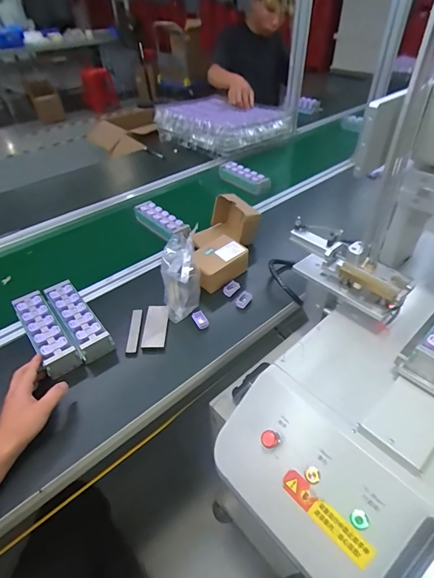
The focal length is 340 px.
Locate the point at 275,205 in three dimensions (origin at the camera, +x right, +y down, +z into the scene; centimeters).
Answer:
(17.7, -25.5, 103.1)

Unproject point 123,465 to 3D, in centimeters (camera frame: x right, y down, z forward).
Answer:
(-29.7, 56.0, 107.4)

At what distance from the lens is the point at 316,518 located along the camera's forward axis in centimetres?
44.6

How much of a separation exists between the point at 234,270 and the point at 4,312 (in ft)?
2.109

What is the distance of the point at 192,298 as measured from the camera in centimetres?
69.6

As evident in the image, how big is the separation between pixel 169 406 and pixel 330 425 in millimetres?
269

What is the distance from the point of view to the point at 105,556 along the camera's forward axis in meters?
0.612

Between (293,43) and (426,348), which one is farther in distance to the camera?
(293,43)

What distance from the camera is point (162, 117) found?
1388 millimetres

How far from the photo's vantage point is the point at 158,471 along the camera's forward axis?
42.65 inches

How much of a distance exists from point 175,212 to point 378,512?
36.10 inches

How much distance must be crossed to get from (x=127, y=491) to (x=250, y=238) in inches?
34.25

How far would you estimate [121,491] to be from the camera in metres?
1.060

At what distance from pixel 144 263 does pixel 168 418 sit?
1.184 ft

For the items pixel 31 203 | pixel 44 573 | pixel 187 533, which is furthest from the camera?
pixel 31 203

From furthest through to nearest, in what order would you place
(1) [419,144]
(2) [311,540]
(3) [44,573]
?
(3) [44,573], (1) [419,144], (2) [311,540]

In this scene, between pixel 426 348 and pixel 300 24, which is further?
pixel 300 24

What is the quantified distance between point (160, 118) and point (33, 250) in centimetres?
81.8

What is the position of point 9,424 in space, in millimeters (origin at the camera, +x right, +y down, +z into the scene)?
(-287, 187, 467)

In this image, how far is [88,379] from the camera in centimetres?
58.2

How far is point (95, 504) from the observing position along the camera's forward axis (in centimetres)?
62.4

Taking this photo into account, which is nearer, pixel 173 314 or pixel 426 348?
pixel 426 348

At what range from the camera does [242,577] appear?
0.925m
